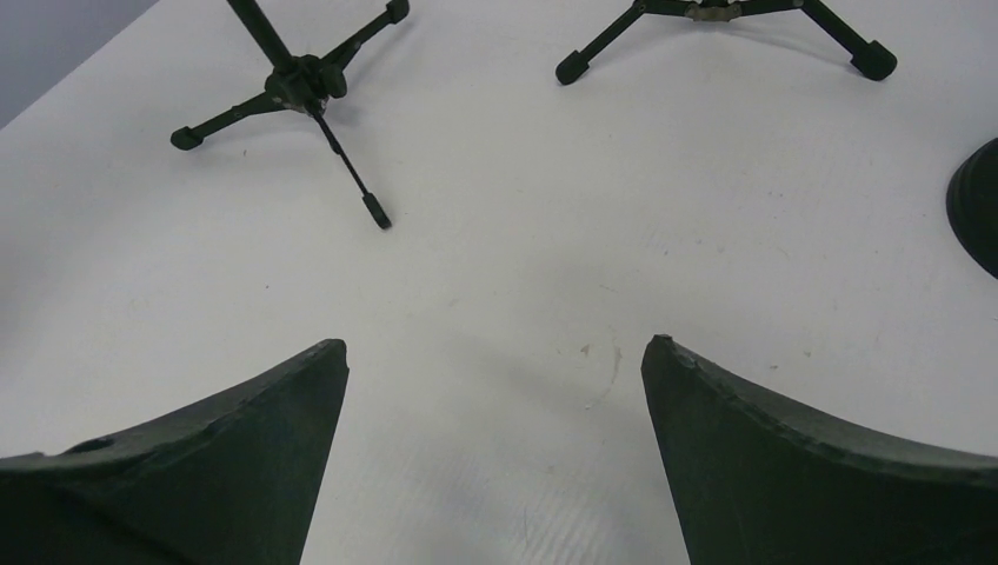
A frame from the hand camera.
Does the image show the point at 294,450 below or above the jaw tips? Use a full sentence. In the image, the point at 294,450 is below the jaw tips.
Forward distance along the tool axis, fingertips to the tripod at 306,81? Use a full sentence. In the pointing direction, the distance still to close between the jaws and the tripod at 306,81 is 9.2 in.
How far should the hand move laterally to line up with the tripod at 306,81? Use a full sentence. With respect to the gripper tips, the lateral displacement of the tripod at 306,81 is 5.0 in to the left.
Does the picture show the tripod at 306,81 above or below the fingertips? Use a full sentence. In the picture, the tripod at 306,81 is above the fingertips.
